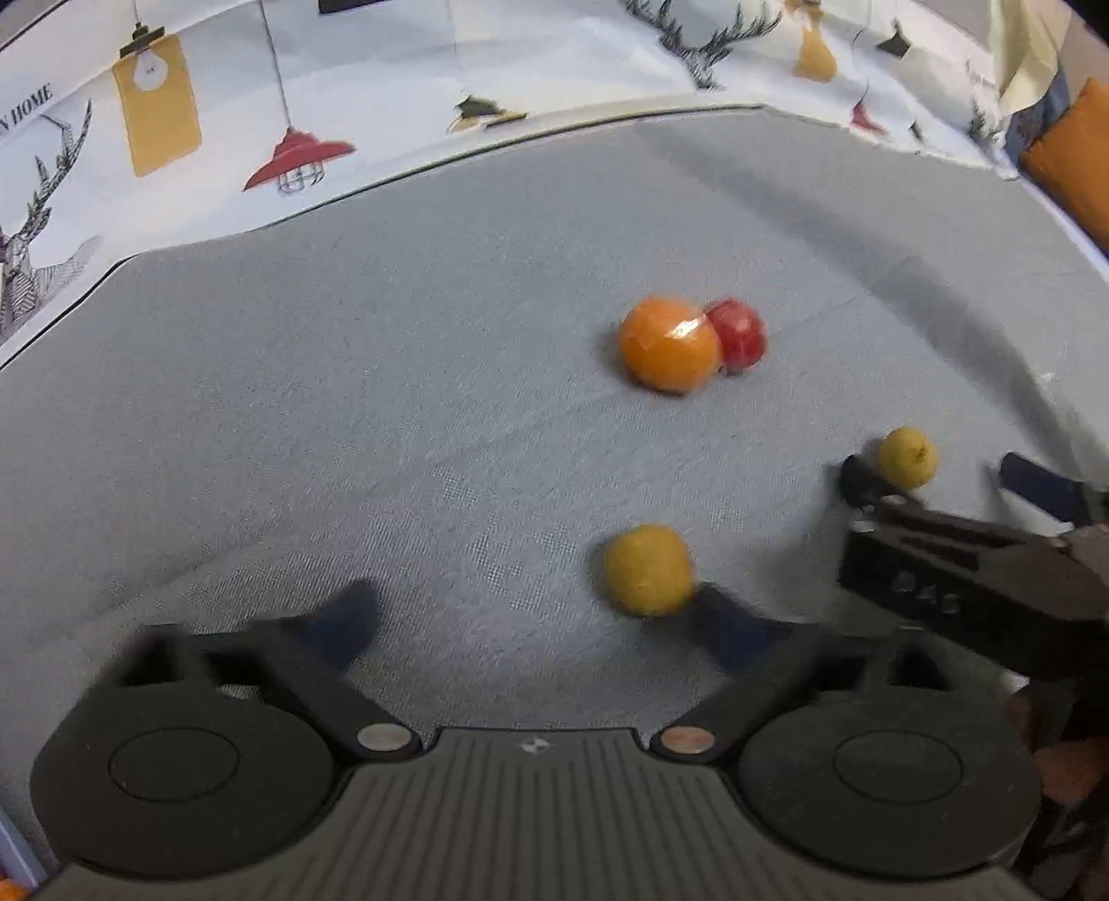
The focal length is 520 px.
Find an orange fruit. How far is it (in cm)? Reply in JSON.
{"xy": [667, 342], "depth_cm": 17.7}
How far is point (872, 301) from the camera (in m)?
0.223
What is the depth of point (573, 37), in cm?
31.1
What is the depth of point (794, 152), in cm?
30.0
